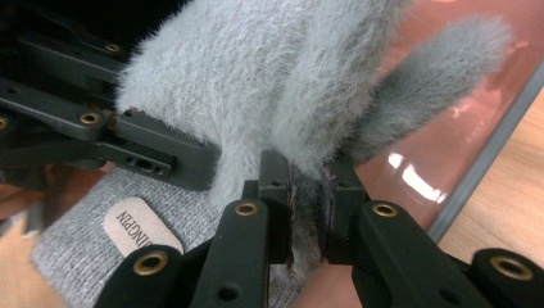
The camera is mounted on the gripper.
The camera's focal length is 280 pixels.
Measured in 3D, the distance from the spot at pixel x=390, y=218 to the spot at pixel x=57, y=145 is 9.5 centimeters.
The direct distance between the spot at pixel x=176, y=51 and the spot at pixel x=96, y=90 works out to 5.2 centimeters.
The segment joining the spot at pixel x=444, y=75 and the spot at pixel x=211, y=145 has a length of 8.0 centimeters.
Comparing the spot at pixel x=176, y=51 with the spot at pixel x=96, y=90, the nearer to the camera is the spot at pixel x=176, y=51.
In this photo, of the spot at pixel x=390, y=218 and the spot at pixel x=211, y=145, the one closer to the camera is the spot at pixel x=390, y=218.
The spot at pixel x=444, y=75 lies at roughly 7.8 centimeters from the camera.
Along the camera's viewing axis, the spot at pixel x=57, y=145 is 8.3 centimeters out.
